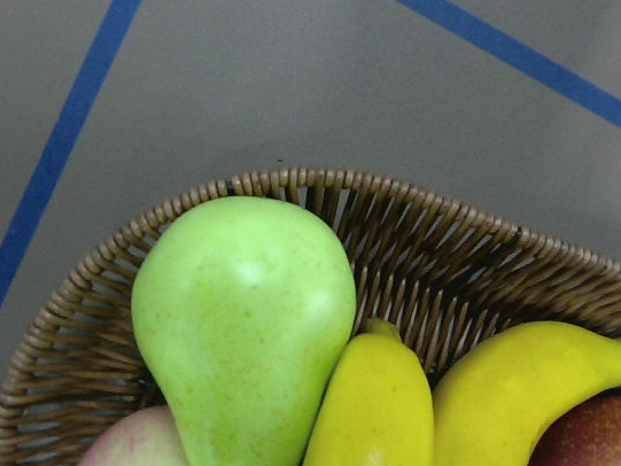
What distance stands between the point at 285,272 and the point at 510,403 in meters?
0.085

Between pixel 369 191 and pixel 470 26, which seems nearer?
pixel 369 191

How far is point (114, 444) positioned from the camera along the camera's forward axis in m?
0.172

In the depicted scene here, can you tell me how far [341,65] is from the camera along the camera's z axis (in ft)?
0.713

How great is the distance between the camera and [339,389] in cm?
14.7

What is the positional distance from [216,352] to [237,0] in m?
0.140

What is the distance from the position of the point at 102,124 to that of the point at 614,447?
8.77 inches

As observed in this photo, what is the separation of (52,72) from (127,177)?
5.0 cm

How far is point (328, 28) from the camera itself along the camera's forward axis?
215 millimetres

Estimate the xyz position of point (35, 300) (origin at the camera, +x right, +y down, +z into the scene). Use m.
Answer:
(-0.114, 0.028, 0.218)

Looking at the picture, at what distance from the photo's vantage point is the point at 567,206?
23.2 centimetres

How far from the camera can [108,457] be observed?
0.169 metres

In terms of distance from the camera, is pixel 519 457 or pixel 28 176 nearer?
pixel 519 457

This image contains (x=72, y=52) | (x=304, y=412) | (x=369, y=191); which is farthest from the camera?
(x=72, y=52)

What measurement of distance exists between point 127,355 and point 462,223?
0.439ft

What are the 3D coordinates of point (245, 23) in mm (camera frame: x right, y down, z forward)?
(-26, -84, 212)

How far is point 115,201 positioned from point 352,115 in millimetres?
104

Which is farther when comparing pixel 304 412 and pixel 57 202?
pixel 57 202

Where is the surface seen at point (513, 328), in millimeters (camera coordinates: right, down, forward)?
(76, 36, 199)

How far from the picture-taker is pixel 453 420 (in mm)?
167

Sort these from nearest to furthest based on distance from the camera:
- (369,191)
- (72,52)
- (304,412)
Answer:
(304,412) → (369,191) → (72,52)

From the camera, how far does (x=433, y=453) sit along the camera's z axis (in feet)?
0.476

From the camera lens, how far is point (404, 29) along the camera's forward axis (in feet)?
0.714
